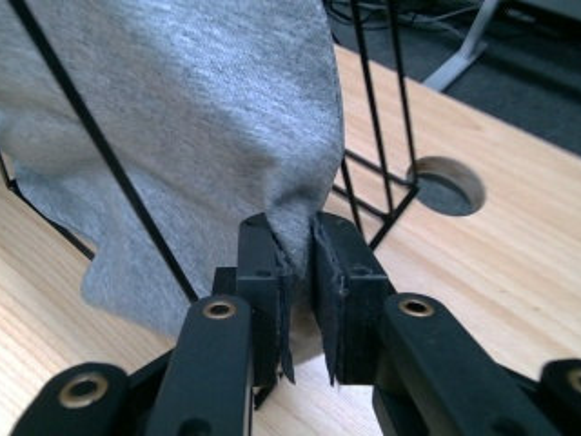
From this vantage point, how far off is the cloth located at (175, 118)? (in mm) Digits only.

123

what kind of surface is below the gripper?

it's a light wooden tabletop with a round hole in it.

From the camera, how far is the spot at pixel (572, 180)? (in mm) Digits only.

273

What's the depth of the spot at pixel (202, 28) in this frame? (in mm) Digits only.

106

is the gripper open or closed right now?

mostly closed

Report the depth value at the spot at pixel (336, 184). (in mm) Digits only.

248

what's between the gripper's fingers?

a fold of grey fabric is between the gripper's fingers.

